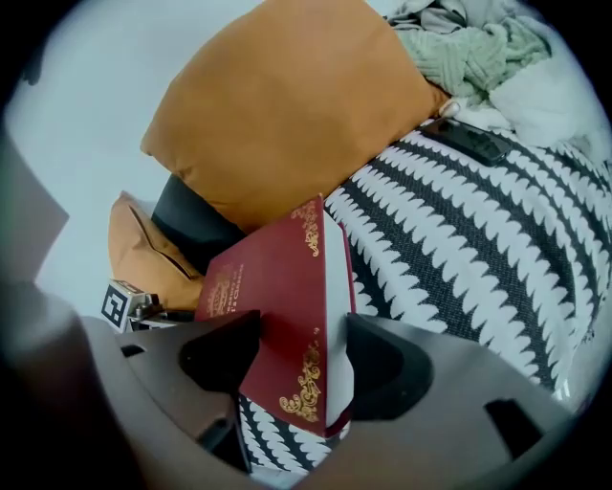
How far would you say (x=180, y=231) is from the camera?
347 mm

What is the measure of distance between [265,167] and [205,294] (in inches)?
7.82

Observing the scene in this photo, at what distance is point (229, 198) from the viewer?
0.758ft

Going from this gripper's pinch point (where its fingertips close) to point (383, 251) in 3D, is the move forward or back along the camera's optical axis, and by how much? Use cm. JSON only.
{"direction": "forward", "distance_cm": 4.9}

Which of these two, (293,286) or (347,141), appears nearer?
(293,286)

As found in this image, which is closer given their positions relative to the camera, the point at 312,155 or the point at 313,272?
the point at 313,272

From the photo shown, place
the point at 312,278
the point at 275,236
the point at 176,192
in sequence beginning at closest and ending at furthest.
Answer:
the point at 312,278, the point at 275,236, the point at 176,192

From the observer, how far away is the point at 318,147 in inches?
8.04

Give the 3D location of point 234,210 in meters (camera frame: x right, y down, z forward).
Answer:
(-0.135, -0.063, 0.250)

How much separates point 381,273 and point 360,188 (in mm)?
145

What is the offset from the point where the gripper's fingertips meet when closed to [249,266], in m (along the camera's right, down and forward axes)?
(-0.043, -0.033, 0.013)

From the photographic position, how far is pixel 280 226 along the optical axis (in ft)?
0.38

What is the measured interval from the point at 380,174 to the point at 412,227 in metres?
0.11

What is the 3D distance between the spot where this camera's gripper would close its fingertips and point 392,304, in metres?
0.09

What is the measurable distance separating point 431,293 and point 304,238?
0.13m

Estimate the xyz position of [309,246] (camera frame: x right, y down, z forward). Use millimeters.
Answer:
(1, 2, 98)

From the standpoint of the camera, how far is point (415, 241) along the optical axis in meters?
0.14

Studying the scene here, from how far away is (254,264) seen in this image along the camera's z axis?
0.378 ft

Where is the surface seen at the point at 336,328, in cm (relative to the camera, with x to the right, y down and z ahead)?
(1.6, 4.9, 7.5)

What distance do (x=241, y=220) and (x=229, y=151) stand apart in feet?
0.43

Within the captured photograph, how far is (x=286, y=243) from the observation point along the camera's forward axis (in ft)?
0.35

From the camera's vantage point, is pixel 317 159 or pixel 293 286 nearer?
pixel 293 286

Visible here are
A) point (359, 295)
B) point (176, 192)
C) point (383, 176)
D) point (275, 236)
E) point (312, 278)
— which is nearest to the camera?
point (312, 278)

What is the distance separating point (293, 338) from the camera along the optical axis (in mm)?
76

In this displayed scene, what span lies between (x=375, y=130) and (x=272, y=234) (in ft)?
0.82

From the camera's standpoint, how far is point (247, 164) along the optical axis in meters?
0.20

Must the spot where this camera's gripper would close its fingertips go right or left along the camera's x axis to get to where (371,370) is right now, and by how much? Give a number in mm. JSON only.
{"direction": "right", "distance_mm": 39}
